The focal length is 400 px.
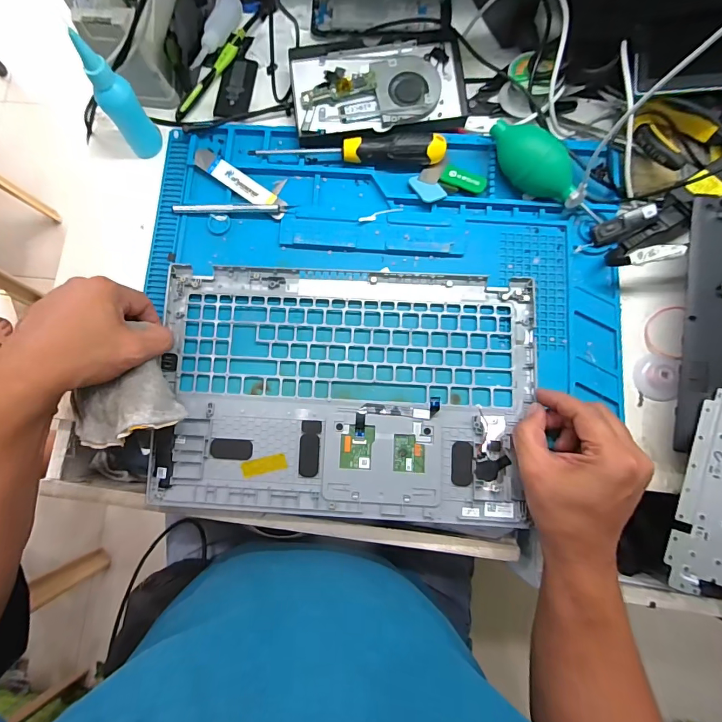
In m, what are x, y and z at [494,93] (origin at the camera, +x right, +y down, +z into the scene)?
(0.143, -0.291, 0.459)

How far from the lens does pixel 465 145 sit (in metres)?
0.438

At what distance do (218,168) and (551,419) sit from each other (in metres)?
0.415

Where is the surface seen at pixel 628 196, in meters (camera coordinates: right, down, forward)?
(0.266, -0.164, 0.427)

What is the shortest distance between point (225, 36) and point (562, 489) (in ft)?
1.873

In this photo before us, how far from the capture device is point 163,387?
0.337 m

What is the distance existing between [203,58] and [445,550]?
1.905 feet

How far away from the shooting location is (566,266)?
0.422 m

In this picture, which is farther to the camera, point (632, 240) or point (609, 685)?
point (632, 240)

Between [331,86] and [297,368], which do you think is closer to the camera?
[297,368]

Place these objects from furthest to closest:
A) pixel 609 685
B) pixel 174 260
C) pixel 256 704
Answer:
pixel 174 260
pixel 609 685
pixel 256 704

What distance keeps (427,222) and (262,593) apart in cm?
38.4

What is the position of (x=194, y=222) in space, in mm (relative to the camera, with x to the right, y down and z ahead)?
(-178, -146, 414)

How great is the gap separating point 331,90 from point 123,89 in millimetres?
204

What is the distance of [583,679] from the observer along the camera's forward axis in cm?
32.3

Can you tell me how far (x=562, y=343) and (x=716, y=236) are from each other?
6.06 inches

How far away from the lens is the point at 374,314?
0.401 meters

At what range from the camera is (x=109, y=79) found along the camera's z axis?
34.9cm

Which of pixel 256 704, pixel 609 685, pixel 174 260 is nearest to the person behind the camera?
pixel 256 704

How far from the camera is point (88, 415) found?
1.044ft

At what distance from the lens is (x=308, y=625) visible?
284 millimetres

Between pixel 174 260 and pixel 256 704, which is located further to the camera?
pixel 174 260

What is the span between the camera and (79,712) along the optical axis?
0.214 meters
